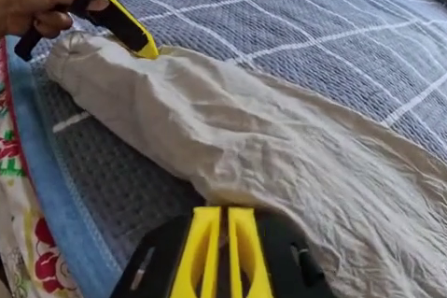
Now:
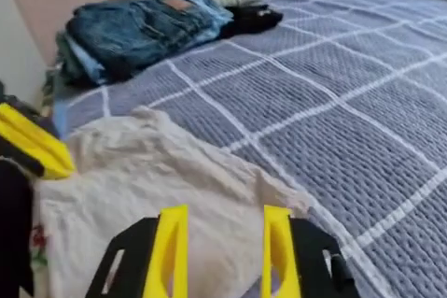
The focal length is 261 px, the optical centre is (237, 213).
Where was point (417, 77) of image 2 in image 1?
[376, 36]
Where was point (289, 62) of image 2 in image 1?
[265, 4]
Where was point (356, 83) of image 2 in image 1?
[328, 31]
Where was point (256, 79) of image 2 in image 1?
[235, 14]
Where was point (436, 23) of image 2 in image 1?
[387, 0]
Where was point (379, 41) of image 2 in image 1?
[341, 3]
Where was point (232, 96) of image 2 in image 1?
[217, 23]
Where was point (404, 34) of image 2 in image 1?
[361, 2]
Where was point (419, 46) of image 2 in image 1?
[375, 14]
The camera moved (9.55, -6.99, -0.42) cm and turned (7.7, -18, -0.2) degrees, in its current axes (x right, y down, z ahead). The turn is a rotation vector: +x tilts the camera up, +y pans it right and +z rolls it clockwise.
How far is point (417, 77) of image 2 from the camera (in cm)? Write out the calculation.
Match in image 1: (376, 36)
Lens distortion: too large to triangulate
Depth ≈ 37.2 cm
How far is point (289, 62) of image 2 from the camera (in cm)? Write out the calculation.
Match in image 1: (265, 4)
Lens distortion: too large to triangulate
Depth ≈ 44.4 cm
